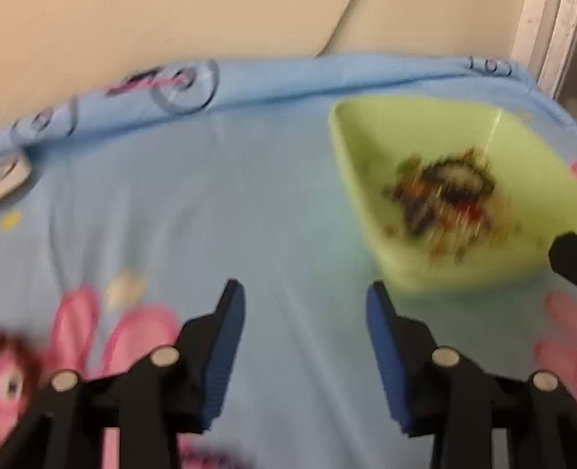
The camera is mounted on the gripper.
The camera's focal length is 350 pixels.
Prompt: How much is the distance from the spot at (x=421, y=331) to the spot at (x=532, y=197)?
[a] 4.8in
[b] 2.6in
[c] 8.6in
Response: c

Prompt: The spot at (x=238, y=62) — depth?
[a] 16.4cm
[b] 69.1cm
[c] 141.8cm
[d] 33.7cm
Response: d

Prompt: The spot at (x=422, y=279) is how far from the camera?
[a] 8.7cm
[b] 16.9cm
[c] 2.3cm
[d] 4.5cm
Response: b

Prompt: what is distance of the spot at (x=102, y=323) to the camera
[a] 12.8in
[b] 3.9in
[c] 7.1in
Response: c

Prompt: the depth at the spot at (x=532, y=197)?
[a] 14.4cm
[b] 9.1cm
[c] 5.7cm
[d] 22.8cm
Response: d

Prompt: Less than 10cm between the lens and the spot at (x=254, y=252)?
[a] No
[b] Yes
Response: a

